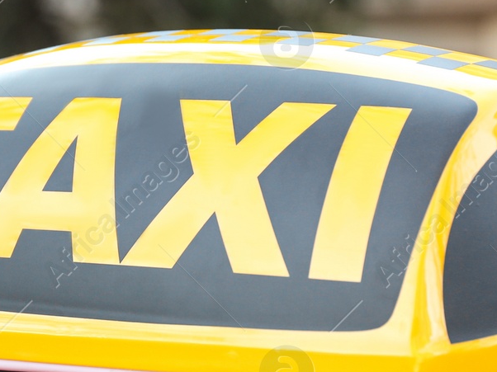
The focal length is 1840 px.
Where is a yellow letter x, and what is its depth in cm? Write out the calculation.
Location: (225, 188)
Opposite edges: (170, 267), (284, 104)
Size in the image = √((284 - 170)² + (267 - 104)²) = 199 px
True size ≈ 8.6 cm
Distance = focal length × true size / size in the image = 1840 × 8.6 / 199 = 79.5 cm
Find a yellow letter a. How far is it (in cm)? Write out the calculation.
Location: (58, 204)
Opposite edges: (9, 256), (120, 98)
Size in the image = √((120 - 9)² + (256 - 98)²) = 193 px
True size ≈ 8.7 cm
Distance = focal length × true size / size in the image = 1840 × 8.7 / 193 = 82.9 cm
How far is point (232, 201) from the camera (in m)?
0.791
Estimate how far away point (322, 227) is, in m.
0.774
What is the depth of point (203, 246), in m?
0.789
